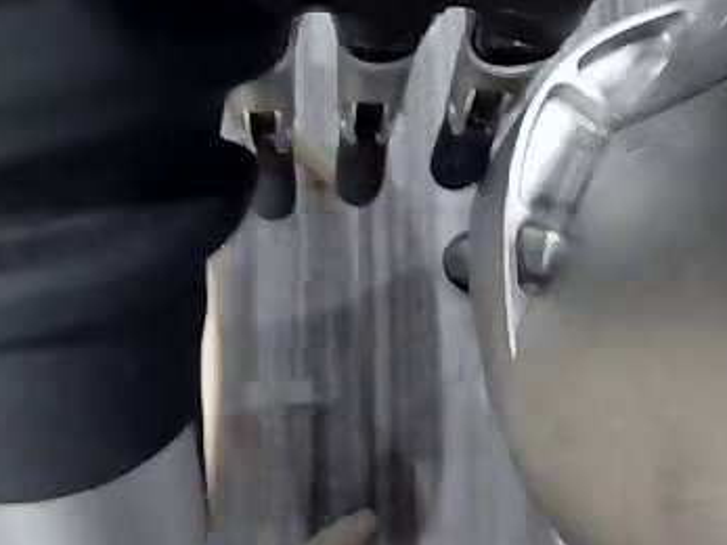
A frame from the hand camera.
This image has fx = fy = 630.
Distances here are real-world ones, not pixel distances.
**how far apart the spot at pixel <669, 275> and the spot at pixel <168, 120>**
89 millimeters

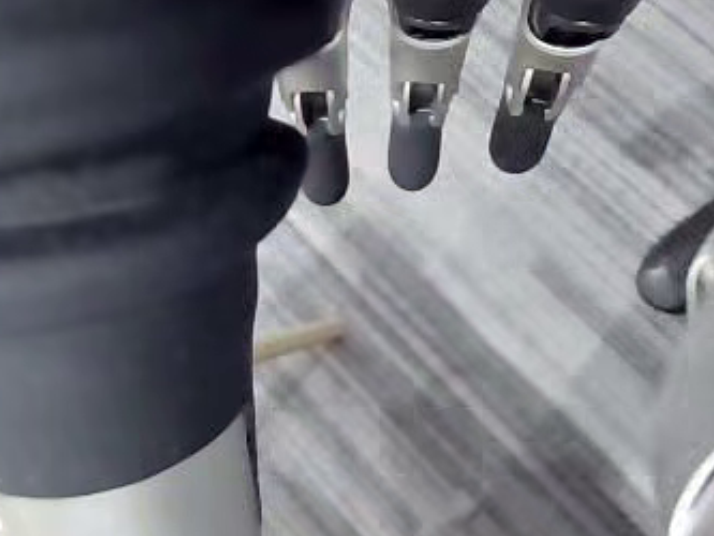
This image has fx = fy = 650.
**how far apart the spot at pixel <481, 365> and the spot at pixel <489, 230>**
126 millimeters

